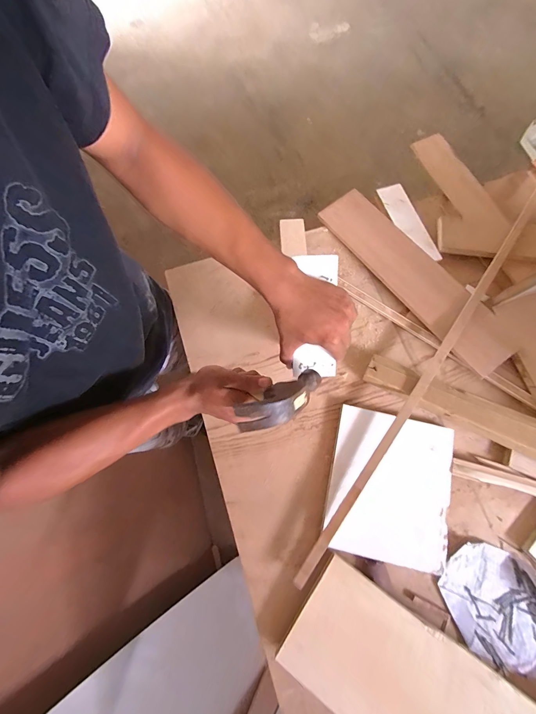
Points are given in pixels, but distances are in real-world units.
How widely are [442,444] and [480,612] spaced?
0.261 metres

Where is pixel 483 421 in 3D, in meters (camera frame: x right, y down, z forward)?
(0.371, 0.111, 0.518)

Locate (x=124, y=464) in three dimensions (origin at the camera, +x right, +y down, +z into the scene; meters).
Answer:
(-0.585, 0.438, 1.230)

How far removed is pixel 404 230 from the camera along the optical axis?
0.663 m

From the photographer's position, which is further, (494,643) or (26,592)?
(26,592)

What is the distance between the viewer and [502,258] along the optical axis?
635 mm

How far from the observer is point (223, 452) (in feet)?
1.806

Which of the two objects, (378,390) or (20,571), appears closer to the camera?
(378,390)

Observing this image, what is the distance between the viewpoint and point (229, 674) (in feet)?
3.303

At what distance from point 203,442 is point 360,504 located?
36.58 inches

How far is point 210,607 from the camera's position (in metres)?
1.048

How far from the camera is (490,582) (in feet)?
1.625

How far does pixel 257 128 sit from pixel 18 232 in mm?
2191

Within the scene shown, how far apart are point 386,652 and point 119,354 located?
0.589 m

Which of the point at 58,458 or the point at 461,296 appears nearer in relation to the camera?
the point at 58,458

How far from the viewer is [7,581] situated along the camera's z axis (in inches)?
32.16

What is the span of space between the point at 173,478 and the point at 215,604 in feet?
1.553

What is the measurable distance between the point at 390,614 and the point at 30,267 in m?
0.648

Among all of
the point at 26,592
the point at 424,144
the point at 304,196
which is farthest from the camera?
the point at 304,196

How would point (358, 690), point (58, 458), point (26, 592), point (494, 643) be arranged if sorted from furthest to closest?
point (26, 592) → point (494, 643) → point (358, 690) → point (58, 458)

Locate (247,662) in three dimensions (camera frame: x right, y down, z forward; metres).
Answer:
(-0.073, 1.081, 1.065)

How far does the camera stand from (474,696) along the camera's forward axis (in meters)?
0.417

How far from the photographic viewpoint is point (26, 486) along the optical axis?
32.5cm
